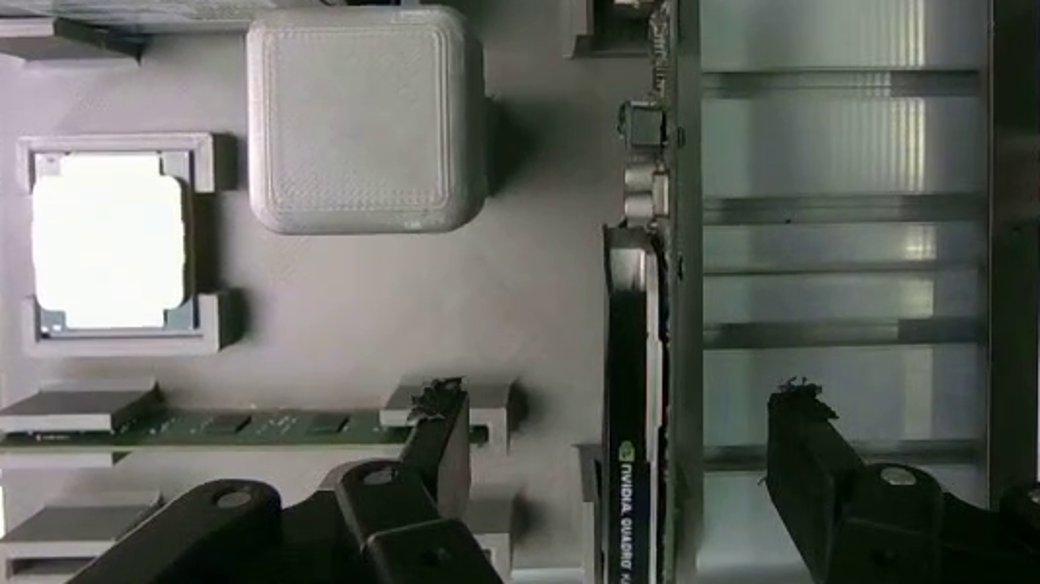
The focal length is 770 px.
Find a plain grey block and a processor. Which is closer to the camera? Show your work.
Plain grey block: at (367, 119), depth ~ 9.4 cm
Processor: at (113, 234), depth ~ 21.9 cm
Comparison: 9.4 < 21.9
Closer: plain grey block
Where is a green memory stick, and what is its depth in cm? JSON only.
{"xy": [230, 429], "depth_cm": 21.6}
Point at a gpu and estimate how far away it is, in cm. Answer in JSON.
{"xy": [637, 292], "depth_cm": 16.2}
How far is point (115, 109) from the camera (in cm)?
23.2
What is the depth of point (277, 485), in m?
0.235
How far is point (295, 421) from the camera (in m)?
0.225
